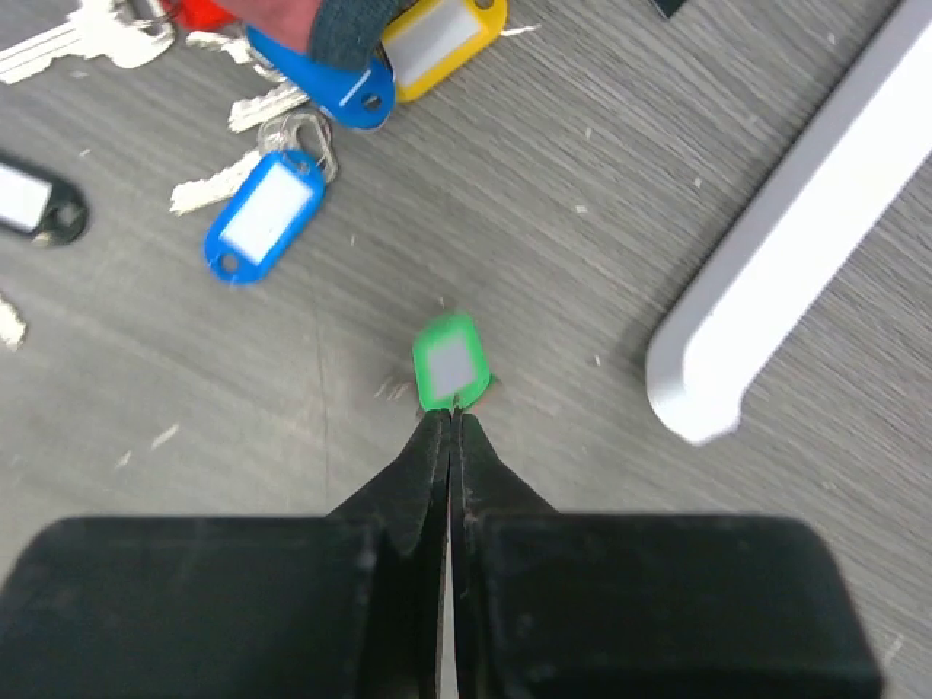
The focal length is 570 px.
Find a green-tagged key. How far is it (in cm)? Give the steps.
Pixel: (449, 363)
Edges: (414, 368), (485, 357)
Apparent size = sqrt((485 - 414)^2 + (368 - 357)^2) = 72 px
Physical size: about 2.3 cm
Distance from the camera = focal length * physical size / apparent size = 570 * 2.3 / 72 = 18.2 cm
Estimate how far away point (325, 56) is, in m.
0.151
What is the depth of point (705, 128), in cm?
19.2
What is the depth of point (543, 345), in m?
0.204
